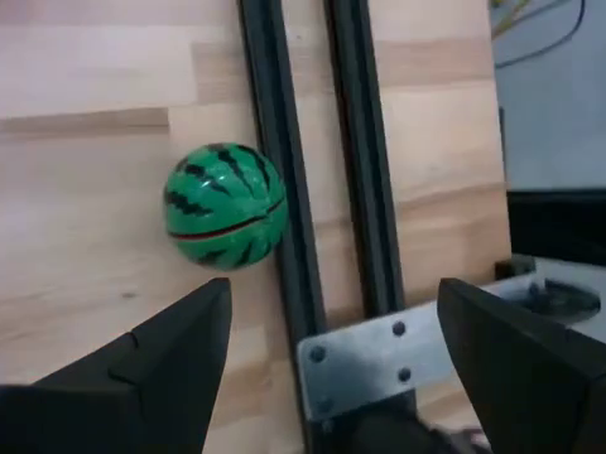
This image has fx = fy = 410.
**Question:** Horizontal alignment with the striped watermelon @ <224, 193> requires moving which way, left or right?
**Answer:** left

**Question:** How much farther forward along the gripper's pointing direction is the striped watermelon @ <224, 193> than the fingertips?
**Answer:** approximately 0.082 m

